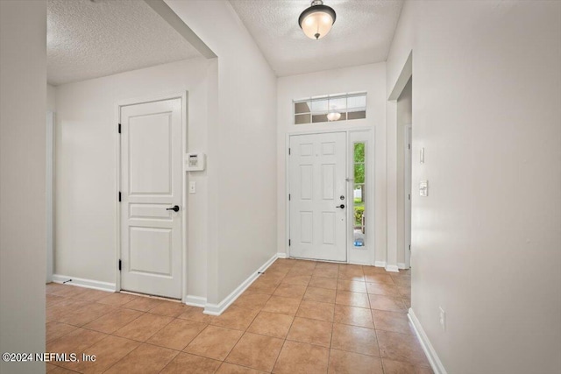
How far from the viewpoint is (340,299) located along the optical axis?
250 centimetres

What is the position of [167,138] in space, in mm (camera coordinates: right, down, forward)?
(-1261, -540, 2561)

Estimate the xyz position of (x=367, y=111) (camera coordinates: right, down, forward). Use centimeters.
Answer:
(134, -116, 353)

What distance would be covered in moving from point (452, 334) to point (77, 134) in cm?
428

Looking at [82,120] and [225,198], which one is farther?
[82,120]

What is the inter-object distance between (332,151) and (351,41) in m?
1.50

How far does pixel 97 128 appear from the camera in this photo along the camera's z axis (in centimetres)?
289

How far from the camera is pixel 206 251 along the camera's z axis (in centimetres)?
232

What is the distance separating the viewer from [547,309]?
70 cm

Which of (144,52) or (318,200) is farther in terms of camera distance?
(318,200)

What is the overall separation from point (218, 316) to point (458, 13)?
111 inches

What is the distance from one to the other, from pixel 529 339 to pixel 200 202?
2333mm

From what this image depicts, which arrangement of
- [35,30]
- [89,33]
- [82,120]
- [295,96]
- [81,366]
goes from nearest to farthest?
[35,30] → [81,366] → [89,33] → [82,120] → [295,96]

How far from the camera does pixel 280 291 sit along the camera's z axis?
2689mm

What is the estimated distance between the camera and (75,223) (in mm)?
3014

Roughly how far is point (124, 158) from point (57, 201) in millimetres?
1347

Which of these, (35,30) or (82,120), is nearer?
(35,30)

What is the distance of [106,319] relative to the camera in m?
2.16

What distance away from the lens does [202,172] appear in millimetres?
2316

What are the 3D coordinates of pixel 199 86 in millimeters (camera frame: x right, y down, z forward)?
(-863, -1073, 2436)

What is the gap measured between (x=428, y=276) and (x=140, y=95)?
340cm

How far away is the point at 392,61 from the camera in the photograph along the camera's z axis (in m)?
3.00

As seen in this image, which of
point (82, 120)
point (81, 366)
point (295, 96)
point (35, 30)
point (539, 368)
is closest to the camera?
point (539, 368)
